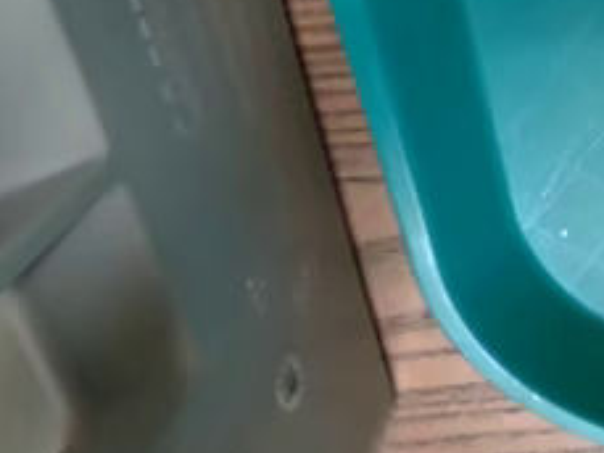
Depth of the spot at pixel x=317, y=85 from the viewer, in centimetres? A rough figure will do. 15 centimetres
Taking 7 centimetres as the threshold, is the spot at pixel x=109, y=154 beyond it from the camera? Yes
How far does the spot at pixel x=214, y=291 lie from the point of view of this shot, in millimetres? 122 millimetres
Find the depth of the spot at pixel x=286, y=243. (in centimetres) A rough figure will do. 14 centimetres
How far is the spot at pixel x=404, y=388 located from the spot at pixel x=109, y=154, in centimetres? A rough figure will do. 10 centimetres
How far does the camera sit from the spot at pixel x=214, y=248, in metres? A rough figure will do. 0.12 metres
